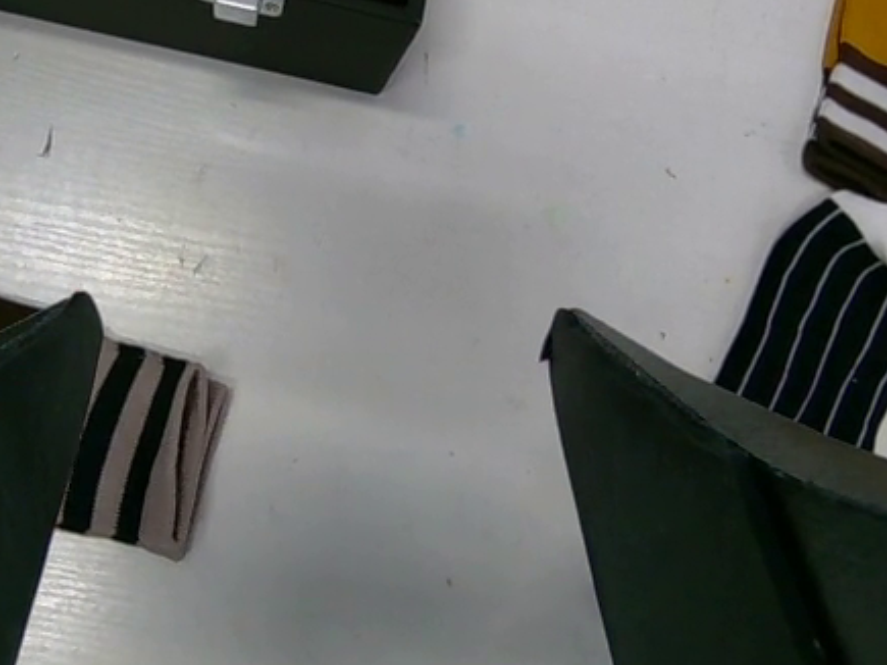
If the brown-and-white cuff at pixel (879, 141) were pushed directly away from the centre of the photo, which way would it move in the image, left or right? right
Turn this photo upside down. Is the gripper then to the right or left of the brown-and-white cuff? right
